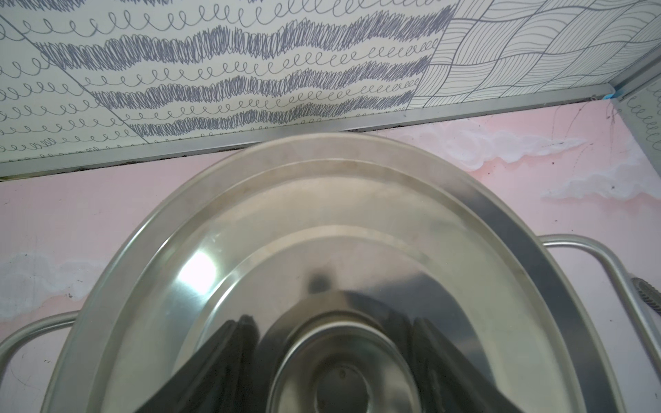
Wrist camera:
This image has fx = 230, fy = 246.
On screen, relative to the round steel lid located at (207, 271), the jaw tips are lower.
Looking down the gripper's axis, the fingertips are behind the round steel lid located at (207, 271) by 1.4 inches.
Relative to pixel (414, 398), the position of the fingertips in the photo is higher.
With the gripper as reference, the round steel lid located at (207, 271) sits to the left.
